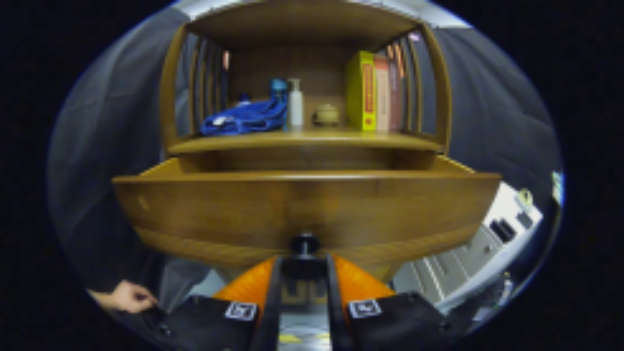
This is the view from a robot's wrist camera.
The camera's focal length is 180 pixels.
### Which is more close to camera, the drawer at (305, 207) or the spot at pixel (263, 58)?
the drawer at (305, 207)

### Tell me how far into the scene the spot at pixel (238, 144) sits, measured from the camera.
0.268 m

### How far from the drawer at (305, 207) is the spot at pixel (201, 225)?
0.104 m

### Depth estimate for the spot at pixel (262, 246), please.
0.152 m

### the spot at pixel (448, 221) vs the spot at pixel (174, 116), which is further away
the spot at pixel (174, 116)

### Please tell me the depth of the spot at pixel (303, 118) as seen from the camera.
0.553 m

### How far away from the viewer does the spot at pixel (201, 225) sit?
0.142 m

